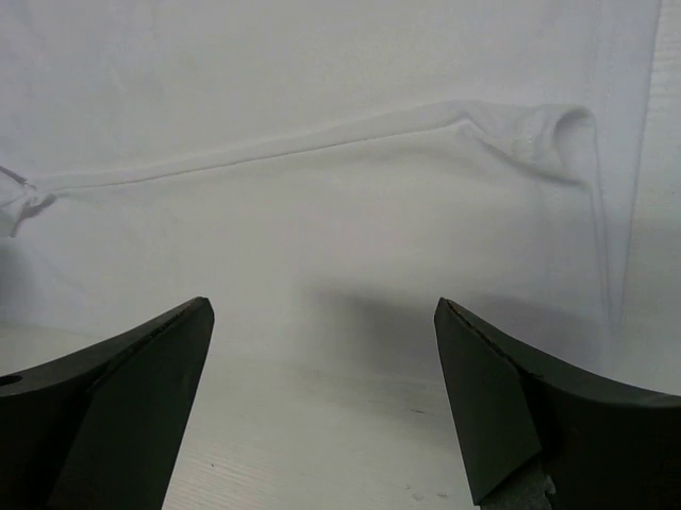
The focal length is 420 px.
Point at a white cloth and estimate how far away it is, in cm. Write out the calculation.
Position in the image: (325, 241)
Edges: (293, 138), (310, 366)
Apparent span = sqrt((310 - 293)^2 + (366 - 138)^2) = 229 px
Physical span ≈ 13.3 cm
Distance = focal length * physical span / apparent span = 420 * 13.3 / 229 = 24.4 cm
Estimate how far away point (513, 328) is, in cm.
20.0
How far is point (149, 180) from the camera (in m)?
0.270
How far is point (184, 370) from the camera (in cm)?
12.3
